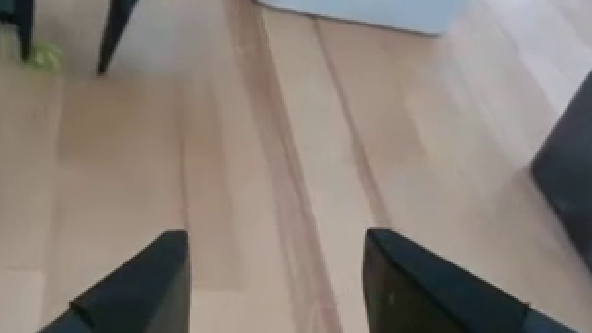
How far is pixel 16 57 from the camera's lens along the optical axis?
365 mm

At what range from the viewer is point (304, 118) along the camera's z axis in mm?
418

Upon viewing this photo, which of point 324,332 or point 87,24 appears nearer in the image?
point 324,332

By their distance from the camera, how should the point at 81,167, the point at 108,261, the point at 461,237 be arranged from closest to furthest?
the point at 108,261 → the point at 81,167 → the point at 461,237

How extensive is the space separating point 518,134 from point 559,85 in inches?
3.96

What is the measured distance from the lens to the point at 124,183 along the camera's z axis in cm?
33.3

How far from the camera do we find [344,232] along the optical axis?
0.370 metres

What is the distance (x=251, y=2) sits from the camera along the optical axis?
0.491m

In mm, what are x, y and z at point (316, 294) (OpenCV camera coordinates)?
(9, 66, 336)

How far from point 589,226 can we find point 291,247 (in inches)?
7.08

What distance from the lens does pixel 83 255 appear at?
299mm

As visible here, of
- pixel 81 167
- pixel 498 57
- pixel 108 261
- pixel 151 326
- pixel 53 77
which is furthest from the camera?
pixel 498 57

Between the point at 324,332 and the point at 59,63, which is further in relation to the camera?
the point at 59,63

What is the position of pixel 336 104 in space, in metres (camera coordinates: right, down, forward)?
(0.026, -0.042, 0.439)

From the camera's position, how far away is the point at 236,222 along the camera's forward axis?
13.65 inches

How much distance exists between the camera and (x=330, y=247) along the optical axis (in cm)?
35.9

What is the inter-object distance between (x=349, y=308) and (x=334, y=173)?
0.090 meters

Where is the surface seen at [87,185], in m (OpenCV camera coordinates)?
(-0.109, 0.010, 0.323)

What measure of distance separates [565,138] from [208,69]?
232 millimetres

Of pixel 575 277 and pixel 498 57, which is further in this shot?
pixel 498 57

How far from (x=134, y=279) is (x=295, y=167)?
0.305 m

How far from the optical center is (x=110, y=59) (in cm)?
37.7

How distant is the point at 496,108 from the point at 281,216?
0.739 feet
